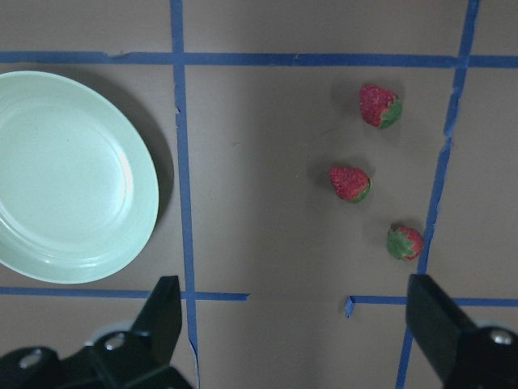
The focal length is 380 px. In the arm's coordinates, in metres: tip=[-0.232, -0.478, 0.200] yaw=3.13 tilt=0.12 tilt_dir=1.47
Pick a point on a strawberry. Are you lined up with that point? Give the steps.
Strawberry: pixel (380, 104)
Spot straight below the gripper: (284, 165)
Gap right in the image ~ 0.076 m
Gap up in the image ~ 0.056 m
Image right, in the arm's axes = (cos(yaw), sin(yaw)) = (cos(3.13), sin(3.13)) = (-1.000, 0.012)
Image up, in the arm's axes = (-sin(yaw), cos(yaw)) = (-0.012, -1.000)
Move = gap right * image right + gap up * image up = 0.076 * (-1.000, 0.012) + 0.056 * (-0.012, -1.000) = (-0.077, -0.055) m
Goal = tip + move = (-0.232, -0.478) + (-0.077, -0.055) = (-0.309, -0.533) m
Length of the move = sqrt((-0.077)**2 + (-0.055)**2) = 0.095 m
Lined up (within 0.02 m)? 0.095 >= 0.02, so no
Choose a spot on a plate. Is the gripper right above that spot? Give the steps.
Plate: pixel (79, 185)
Spot straight below the gripper: (284, 165)
Gap right in the image ~ -0.192 m
Gap up in the image ~ -0.014 m
Image right, in the arm's axes = (cos(yaw), sin(yaw)) = (cos(3.13), sin(3.13)) = (-1.000, 0.012)
Image up, in the arm's axes = (-sin(yaw), cos(yaw)) = (-0.012, -1.000)
Move = gap right * image right + gap up * image up = -0.192 * (-1.000, 0.012) + (-0.014) * (-0.012, -1.000) = (0.192, 0.012) m
Goal = tip + move = (-0.232, -0.478) + (0.192, 0.012) = (-0.040, -0.466) m
Length of the move = sqrt(0.192**2 + 0.012**2) = 0.192 m
Lined up (within 0.02 m)? 0.192 >= 0.02, so no
